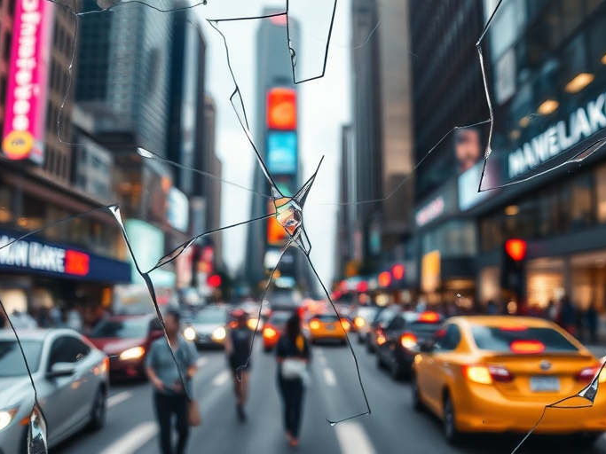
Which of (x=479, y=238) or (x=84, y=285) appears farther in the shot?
(x=479, y=238)

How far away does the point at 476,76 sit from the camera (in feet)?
12.8

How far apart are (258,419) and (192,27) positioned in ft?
14.5

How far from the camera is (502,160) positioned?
2764 mm

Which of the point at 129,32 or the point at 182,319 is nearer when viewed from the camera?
the point at 129,32

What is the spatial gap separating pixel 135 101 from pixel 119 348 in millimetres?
6265

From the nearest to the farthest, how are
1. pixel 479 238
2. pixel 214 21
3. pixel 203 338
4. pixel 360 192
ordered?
pixel 214 21 < pixel 360 192 < pixel 203 338 < pixel 479 238

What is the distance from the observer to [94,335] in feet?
29.1

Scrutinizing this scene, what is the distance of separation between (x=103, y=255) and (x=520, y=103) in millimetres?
2765

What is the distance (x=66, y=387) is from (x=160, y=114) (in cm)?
311

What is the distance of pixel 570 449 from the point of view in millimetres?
4311

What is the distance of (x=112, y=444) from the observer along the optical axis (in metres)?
4.94

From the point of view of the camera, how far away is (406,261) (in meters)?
14.6

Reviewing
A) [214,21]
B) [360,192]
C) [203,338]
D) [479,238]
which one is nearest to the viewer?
[214,21]

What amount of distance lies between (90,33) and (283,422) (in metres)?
4.38

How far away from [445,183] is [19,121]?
7130 mm

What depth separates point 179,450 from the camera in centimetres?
401

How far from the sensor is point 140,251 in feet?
8.36

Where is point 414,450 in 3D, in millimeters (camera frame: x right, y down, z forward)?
(1016, 2024, 4608)

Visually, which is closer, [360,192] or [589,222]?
[360,192]

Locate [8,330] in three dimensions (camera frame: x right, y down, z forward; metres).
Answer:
(-3.25, 1.14, 5.82)

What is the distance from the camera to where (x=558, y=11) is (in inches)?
142

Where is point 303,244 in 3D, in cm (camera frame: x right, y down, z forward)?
(0, 10, 284)
